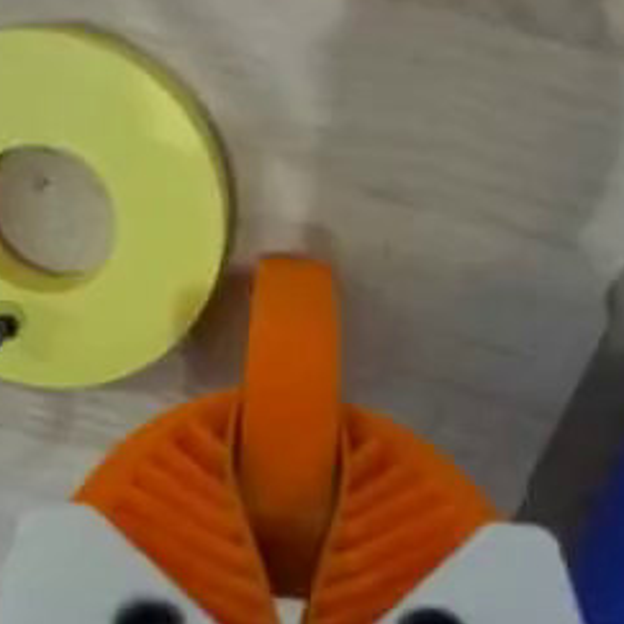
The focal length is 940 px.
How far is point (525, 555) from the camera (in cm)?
15.0
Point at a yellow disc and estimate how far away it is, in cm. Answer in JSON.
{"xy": [24, 88], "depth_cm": 21.4}
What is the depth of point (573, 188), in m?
0.234
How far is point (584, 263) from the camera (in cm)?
24.2
